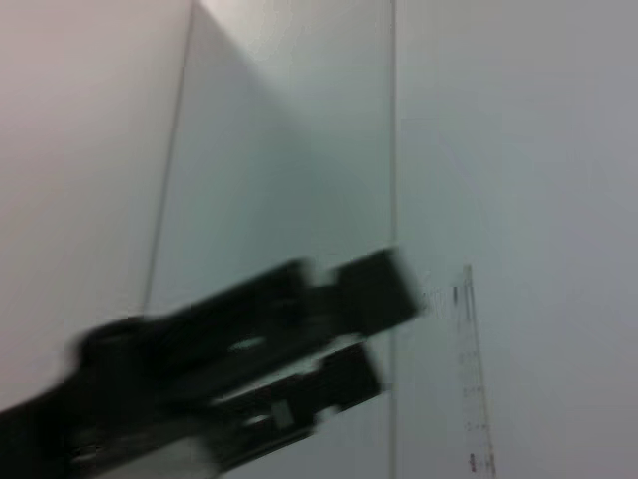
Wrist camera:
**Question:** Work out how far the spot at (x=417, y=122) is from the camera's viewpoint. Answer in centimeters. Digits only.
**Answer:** 62.6

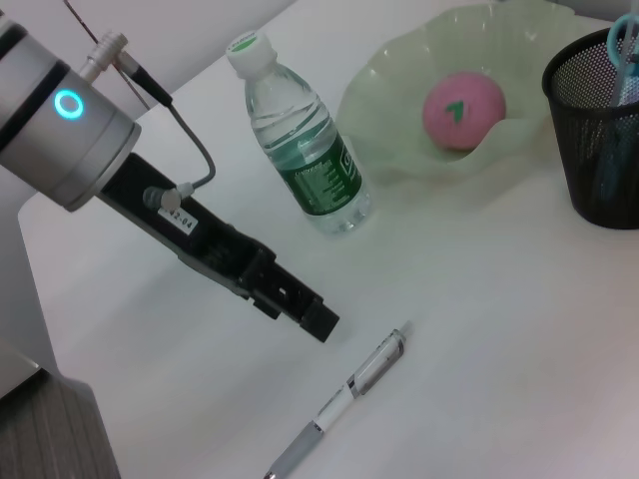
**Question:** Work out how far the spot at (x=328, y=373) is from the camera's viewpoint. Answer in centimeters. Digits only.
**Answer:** 43.0

